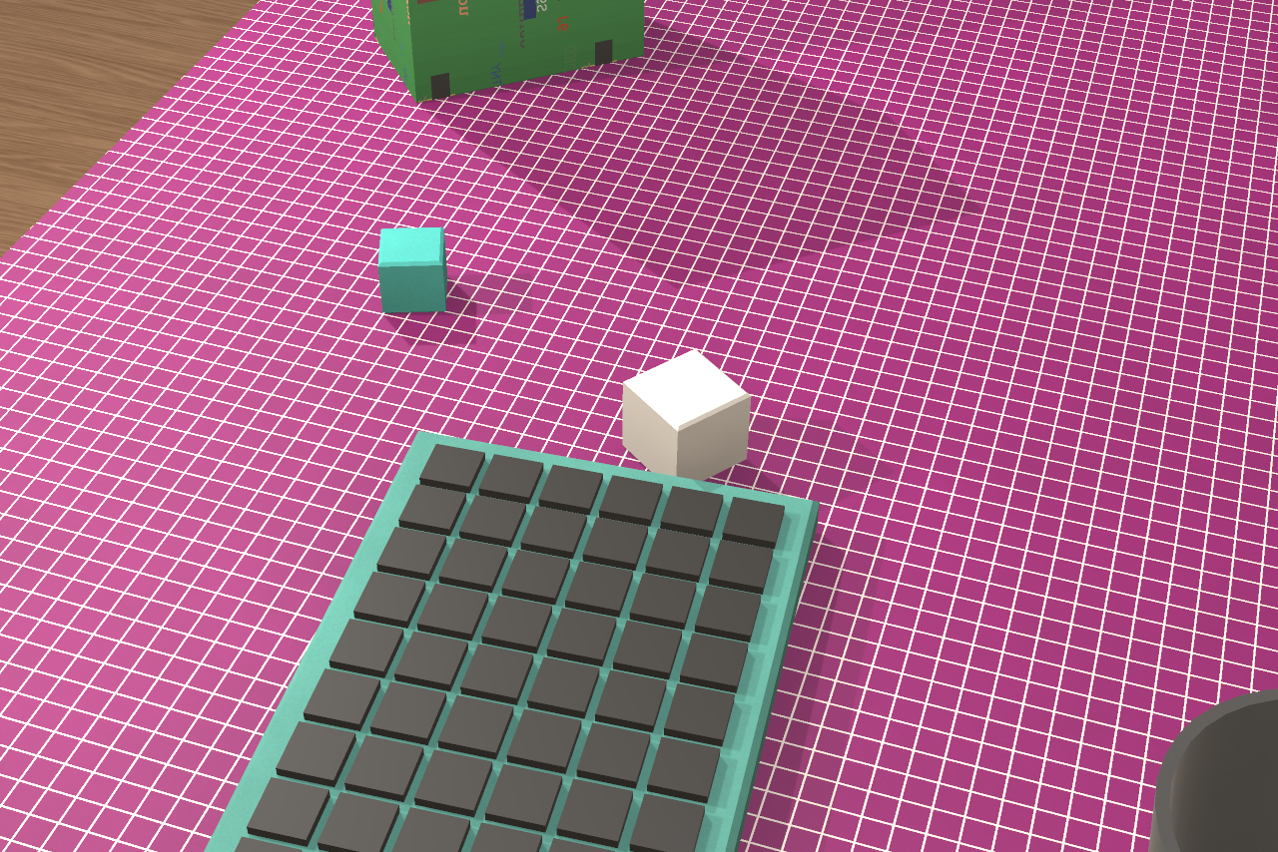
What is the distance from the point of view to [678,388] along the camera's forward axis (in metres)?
0.562

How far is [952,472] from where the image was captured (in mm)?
578

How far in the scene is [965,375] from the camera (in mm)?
614

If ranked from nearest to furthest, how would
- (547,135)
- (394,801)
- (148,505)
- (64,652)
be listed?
(394,801)
(64,652)
(148,505)
(547,135)

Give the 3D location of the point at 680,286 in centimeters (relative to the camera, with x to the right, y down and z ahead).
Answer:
(1.5, -5.1, 65.0)

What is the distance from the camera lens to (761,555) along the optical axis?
525 millimetres

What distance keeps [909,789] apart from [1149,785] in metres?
0.066

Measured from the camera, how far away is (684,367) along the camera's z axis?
0.570 metres

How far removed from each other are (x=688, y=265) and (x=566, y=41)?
146 millimetres

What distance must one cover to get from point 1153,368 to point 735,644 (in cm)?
20.9

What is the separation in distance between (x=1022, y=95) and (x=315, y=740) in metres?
0.435

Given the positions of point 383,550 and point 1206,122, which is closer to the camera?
point 383,550

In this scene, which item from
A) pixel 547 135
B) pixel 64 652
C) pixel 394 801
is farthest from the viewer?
pixel 547 135

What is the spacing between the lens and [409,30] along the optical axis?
71.9 cm

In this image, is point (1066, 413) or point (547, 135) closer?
point (1066, 413)

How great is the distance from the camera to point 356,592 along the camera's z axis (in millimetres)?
516

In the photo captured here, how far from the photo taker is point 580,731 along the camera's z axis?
479 mm

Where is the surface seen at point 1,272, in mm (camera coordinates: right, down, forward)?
(-232, -56, 651)

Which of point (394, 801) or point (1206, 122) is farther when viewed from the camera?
point (1206, 122)

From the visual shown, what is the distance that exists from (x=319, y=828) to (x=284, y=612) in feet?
0.299

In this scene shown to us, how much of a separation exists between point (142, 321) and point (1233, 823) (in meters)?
0.403

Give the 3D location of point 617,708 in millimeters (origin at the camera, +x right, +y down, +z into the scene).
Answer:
(-6, 76, 481)

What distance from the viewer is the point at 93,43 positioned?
7.558ft
